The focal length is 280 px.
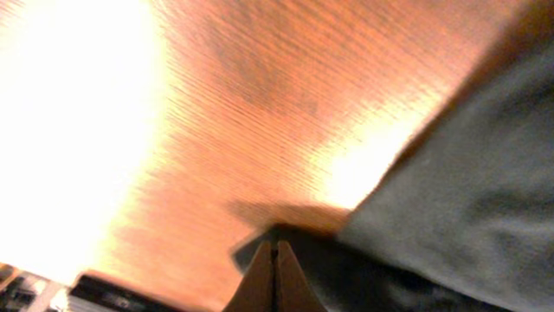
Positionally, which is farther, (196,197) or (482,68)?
(196,197)

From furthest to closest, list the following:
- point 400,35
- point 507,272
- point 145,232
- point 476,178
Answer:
point 145,232 → point 507,272 → point 476,178 → point 400,35

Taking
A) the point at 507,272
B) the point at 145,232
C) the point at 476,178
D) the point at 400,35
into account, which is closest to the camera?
the point at 400,35

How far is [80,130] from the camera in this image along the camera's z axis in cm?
12.7

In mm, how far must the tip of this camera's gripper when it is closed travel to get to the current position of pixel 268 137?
43

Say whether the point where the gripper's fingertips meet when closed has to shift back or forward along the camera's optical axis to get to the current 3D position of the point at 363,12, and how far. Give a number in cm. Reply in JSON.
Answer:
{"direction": "back", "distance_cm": 2.2}

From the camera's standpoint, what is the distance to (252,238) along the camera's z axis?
162mm

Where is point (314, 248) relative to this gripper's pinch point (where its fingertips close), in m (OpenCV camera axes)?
(0.020, 0.015, 0.054)

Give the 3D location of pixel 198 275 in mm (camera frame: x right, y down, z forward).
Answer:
(-61, 90, 213)

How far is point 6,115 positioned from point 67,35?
6.9 cm

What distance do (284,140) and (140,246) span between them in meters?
0.153

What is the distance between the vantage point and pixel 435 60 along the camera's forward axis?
0.078 metres

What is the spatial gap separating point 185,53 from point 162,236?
13.2 centimetres

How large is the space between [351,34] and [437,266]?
0.119 metres

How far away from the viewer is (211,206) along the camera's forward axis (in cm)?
14.7

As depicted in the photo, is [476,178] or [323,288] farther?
[323,288]

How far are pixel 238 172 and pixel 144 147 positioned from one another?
0.044 meters

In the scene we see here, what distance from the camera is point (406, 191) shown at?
0.374 ft

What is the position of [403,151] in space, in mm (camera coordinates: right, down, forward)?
(45, -2, 101)

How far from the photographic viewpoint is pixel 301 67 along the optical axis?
3.42 inches

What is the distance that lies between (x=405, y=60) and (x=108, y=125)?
0.118m

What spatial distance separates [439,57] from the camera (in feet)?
0.254

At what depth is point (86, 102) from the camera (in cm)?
11.4

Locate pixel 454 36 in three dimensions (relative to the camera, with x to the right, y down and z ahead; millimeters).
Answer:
(47, -32, 73)

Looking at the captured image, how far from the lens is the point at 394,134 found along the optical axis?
0.097m

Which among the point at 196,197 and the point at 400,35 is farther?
the point at 196,197

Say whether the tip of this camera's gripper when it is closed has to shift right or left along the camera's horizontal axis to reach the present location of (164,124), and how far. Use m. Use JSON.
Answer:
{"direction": "left", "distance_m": 0.045}
